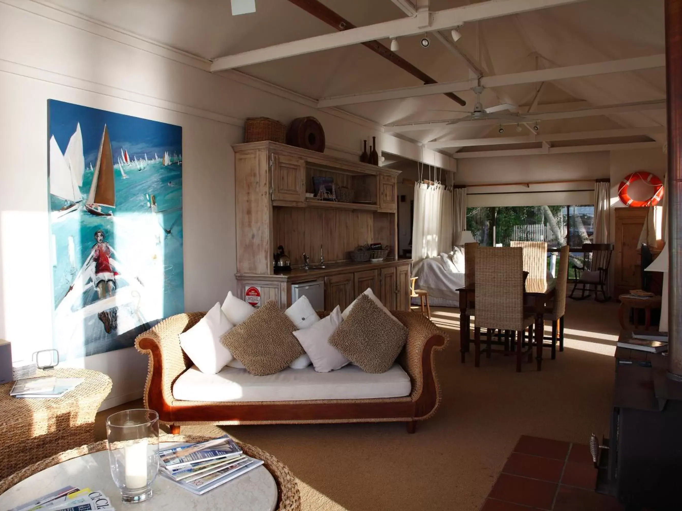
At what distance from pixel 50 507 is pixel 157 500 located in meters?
0.32

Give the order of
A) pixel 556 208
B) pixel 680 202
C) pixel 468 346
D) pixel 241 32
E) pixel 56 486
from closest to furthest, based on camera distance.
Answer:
pixel 56 486
pixel 680 202
pixel 241 32
pixel 468 346
pixel 556 208

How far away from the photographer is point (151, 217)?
421cm

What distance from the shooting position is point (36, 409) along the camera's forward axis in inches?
108

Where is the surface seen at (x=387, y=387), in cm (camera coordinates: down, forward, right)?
(85, 350, 30)

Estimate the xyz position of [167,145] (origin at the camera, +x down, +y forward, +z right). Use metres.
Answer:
(-0.87, 4.33, -1.38)

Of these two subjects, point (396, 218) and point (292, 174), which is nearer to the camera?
point (292, 174)

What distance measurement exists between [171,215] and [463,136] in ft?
21.8

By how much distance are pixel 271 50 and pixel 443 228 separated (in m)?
6.80

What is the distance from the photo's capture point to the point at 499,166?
1117 centimetres

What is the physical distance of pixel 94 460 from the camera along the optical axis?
214 centimetres

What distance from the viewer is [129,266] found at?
407cm

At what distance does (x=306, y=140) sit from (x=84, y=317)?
9.17ft

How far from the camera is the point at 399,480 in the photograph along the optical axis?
293 centimetres

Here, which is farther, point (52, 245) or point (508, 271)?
point (508, 271)

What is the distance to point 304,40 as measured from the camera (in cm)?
423

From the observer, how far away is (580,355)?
5.62 meters

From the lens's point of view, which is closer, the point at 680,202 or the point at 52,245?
the point at 680,202

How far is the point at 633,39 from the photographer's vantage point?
15.5 ft

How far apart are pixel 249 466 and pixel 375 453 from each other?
1.37m

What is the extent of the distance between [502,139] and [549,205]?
2787 millimetres

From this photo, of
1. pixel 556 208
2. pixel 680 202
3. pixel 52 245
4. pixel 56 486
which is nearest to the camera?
pixel 56 486

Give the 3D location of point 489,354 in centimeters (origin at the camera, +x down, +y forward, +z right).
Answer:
(101, 558, 152)
